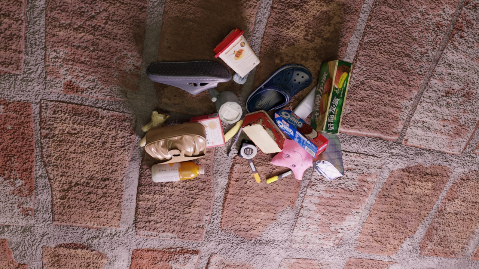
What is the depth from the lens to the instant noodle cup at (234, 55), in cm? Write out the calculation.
Opposite edges: (224, 38), (253, 68)
Actual size across the view ≈ 13.2 cm
Apparent size = sqrt((253 - 224)^2 + (68 - 38)^2) = 42 px
Focal length ≈ 340 px
Depth = focal length * actual size / apparent size = 340 * 13.2 / 42 = 106.9 cm
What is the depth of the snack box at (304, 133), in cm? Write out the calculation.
Opposite edges: (275, 112), (323, 151)
Actual size across the view ≈ 21.4 cm
Apparent size = sqrt((323 - 275)^2 + (151 - 112)^2) = 62 px
Depth = focal length * actual size / apparent size = 340 * 21.4 / 62 = 117.4 cm
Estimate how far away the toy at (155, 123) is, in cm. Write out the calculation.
Opposite edges: (163, 111), (140, 146)
Actual size across the view ≈ 14.3 cm
Apparent size = sqrt((163 - 140)^2 + (146 - 111)^2) = 42 px
Depth = focal length * actual size / apparent size = 340 * 14.3 / 42 = 115.8 cm
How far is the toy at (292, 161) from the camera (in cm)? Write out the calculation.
Opposite edges: (283, 145), (312, 165)
Actual size across the view ≈ 13.4 cm
Apparent size = sqrt((312 - 283)^2 + (165 - 145)^2) = 35 px
Depth = focal length * actual size / apparent size = 340 * 13.4 / 35 = 130.2 cm
